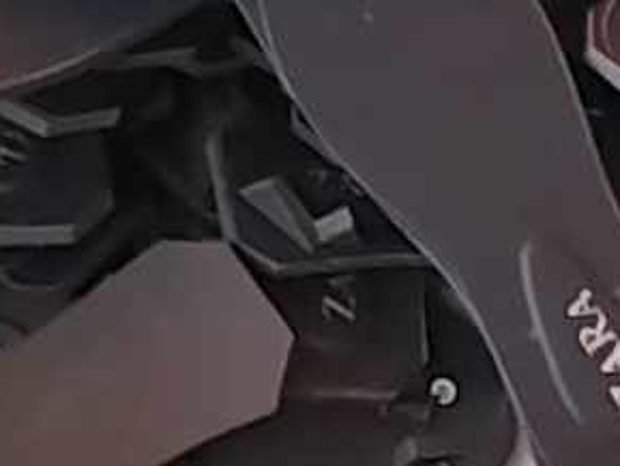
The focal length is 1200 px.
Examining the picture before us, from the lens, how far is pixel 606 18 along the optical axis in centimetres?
46.5

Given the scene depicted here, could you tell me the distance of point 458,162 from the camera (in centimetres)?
44.4

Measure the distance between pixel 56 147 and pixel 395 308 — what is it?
15.0 cm

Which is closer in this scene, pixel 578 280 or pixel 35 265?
pixel 578 280

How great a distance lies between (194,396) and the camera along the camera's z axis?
0.460 meters

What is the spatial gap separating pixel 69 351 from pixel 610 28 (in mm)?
245

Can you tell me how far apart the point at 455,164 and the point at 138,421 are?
153mm

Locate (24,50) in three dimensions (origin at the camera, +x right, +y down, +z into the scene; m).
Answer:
(-0.097, -0.062, 0.418)

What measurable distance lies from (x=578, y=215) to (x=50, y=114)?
0.209m

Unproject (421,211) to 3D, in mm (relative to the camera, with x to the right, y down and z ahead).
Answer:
(41, -8, 441)

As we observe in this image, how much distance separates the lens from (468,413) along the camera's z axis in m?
0.513

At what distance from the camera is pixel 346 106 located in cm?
44.1

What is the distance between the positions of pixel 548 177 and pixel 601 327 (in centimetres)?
5.9

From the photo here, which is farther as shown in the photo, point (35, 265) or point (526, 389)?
point (35, 265)

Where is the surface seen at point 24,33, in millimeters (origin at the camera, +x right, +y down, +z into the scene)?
(-97, -69, 420)

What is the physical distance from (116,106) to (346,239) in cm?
11.4

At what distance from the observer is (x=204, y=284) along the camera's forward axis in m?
0.465

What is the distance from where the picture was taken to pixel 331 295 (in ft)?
1.604

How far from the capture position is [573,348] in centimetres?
43.7

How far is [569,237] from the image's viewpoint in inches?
17.44
